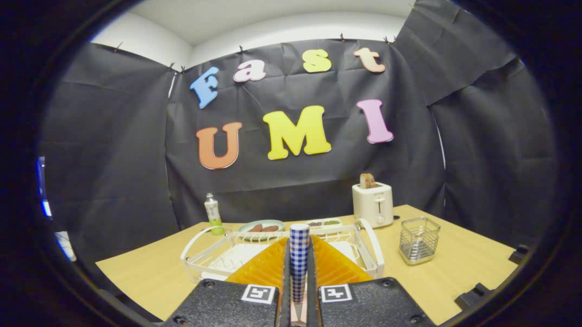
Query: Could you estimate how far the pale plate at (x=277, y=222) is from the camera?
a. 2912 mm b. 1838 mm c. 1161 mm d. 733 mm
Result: d
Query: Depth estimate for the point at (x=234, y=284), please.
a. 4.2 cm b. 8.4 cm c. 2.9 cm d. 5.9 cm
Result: d
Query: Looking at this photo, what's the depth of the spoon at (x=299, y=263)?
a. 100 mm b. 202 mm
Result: a
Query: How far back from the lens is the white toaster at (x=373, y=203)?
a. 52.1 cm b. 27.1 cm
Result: a
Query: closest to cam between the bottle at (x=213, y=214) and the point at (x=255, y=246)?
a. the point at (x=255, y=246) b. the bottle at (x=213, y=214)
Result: a
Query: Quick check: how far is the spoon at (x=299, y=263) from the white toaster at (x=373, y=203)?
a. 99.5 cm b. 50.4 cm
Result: b
